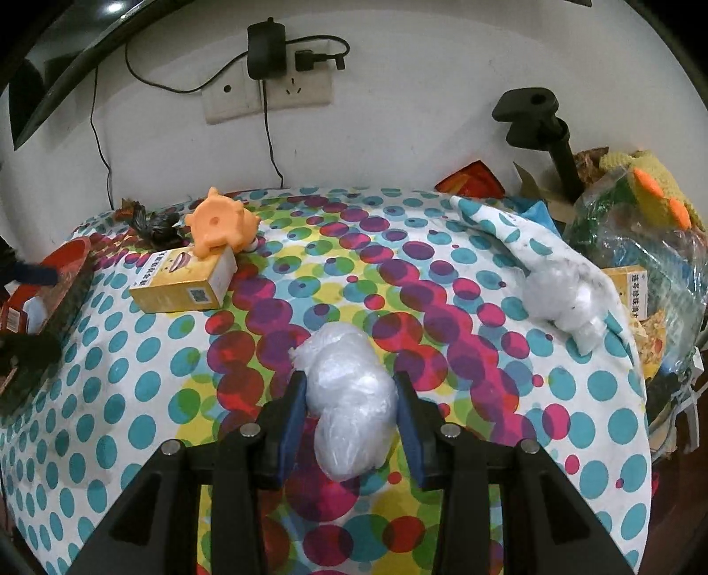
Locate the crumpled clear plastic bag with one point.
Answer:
(348, 400)

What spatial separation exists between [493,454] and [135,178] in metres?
0.502

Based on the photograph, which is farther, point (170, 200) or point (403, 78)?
point (170, 200)

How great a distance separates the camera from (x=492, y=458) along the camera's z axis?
69 mm

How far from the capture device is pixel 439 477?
0.213 ft

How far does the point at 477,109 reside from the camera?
0.535 feet

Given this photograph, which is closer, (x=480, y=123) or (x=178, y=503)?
(x=178, y=503)

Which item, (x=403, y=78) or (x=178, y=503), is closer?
(x=178, y=503)

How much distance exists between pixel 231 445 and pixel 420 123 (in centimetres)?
24.3

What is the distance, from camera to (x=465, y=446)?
70 mm

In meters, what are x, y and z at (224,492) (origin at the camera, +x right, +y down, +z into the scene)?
(-0.032, 0.048, 0.052)

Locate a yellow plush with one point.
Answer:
(651,189)

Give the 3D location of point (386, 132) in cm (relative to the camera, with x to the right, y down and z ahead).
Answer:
(3.2, -14.7, 19.7)

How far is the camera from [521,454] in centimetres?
6.4

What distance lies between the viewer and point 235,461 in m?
0.064

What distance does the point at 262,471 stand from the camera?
0.066m

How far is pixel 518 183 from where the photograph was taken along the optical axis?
0.211 m

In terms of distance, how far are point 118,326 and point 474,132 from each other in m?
0.339

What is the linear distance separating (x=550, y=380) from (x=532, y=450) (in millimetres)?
86

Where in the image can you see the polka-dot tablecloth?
(442,274)
